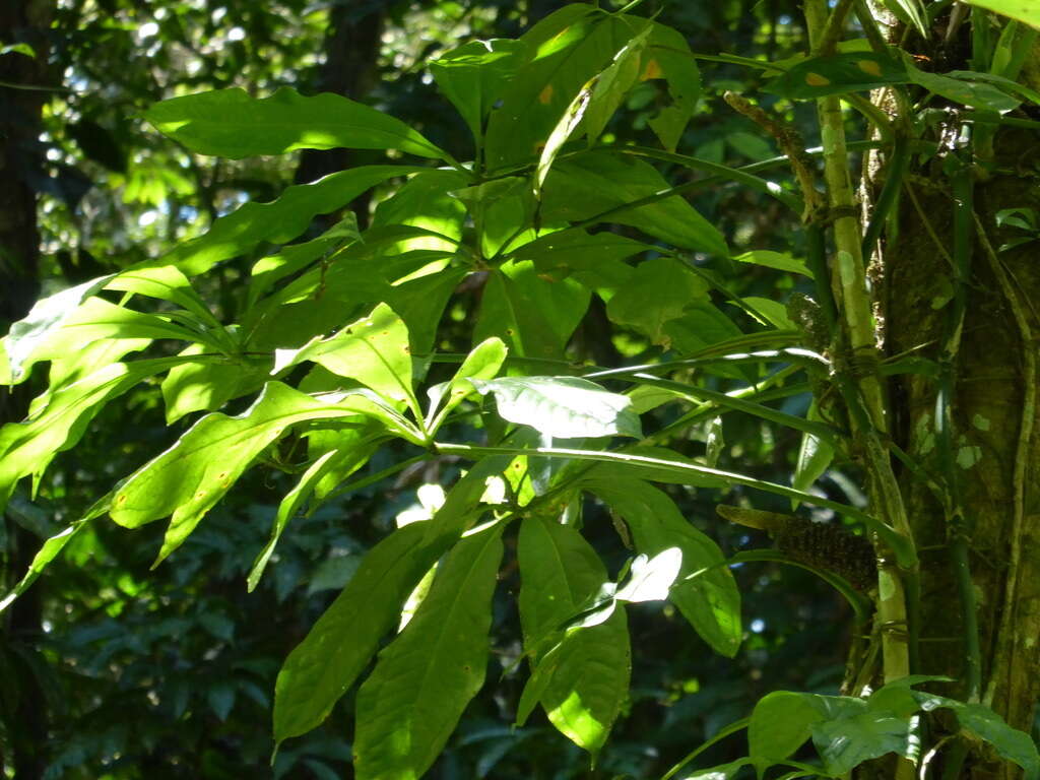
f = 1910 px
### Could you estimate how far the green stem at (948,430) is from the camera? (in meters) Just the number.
1.097

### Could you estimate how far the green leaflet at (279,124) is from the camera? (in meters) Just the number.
1.202

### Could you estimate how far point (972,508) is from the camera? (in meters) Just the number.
1.134

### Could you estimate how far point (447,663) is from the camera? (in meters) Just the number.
1.118

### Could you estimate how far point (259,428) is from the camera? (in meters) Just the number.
0.972

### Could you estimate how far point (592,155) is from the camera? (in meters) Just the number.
1.228

